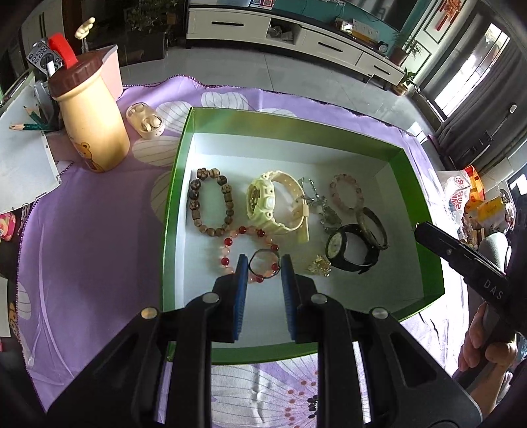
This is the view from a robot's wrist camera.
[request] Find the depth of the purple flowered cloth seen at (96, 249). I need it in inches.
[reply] Around 6.1 inches.
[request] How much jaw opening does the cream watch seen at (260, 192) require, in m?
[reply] Around 0.063 metres.
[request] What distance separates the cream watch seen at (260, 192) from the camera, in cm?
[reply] Around 18.0 centimetres.
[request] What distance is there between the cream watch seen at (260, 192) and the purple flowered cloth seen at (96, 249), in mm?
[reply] Around 184 millimetres.
